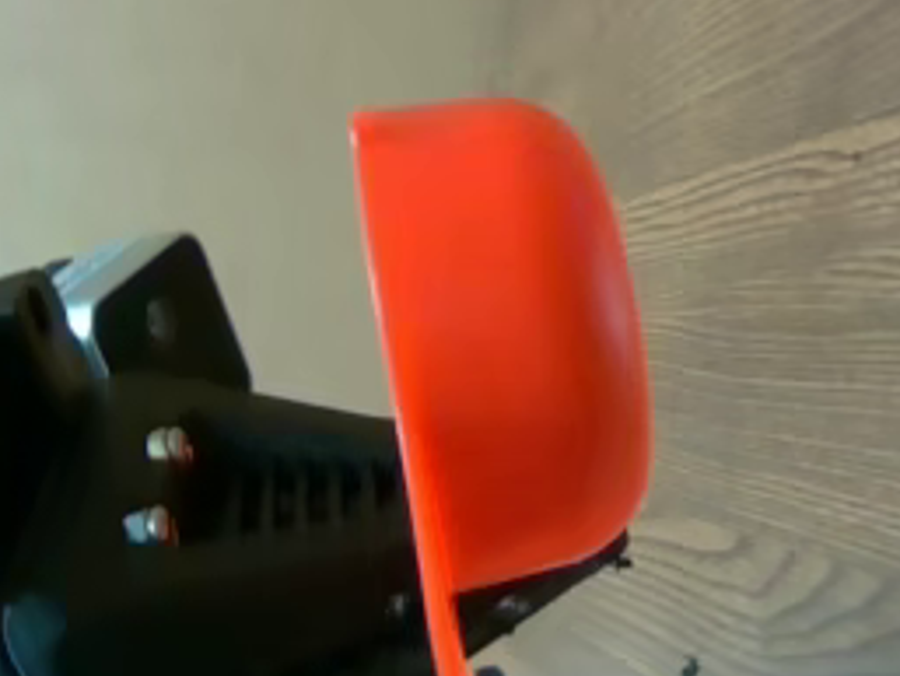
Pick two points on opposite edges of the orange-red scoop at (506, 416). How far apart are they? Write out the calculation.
Real size ≈ 2.9 cm
Opposite edges: (400, 434), (646, 393)
Size in the image = √((646 − 400)² + (434 − 393)²) = 249 px
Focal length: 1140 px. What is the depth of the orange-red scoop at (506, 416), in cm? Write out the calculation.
Distance = focal length × real size / size in the image = 1140 × 2.9 / 249 = 13.3 cm
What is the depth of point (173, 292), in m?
0.220
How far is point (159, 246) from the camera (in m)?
0.224
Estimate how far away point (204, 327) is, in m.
0.229
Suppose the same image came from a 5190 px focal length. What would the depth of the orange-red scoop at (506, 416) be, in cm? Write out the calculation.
Distance = focal length × real size / size in the image = 5190 × 2.9 / 249 = 60.4 cm
